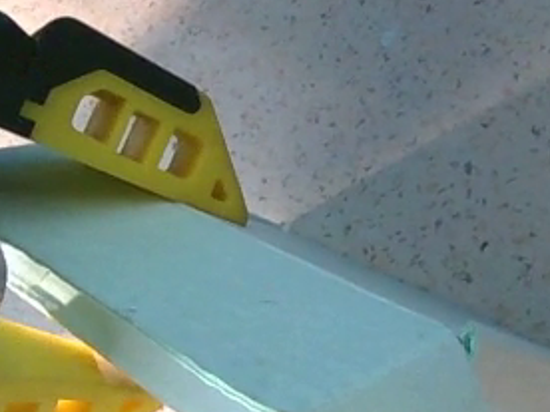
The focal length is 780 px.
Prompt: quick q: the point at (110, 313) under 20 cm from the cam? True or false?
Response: True.

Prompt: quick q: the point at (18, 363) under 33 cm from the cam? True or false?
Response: True.

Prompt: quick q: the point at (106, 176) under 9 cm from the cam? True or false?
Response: False.

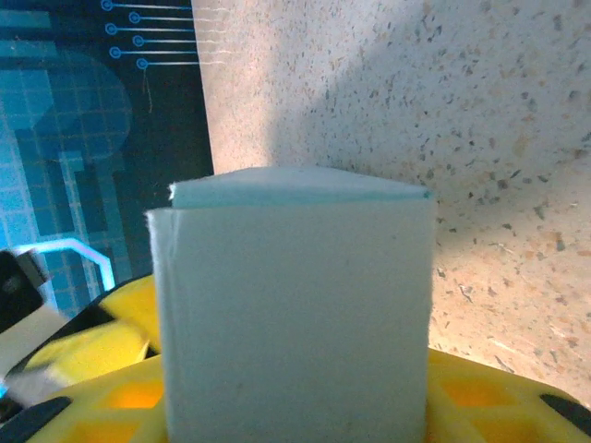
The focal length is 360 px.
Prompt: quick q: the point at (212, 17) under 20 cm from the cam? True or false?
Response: False.

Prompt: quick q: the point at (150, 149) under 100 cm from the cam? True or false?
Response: True.

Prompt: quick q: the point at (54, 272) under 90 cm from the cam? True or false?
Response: True.

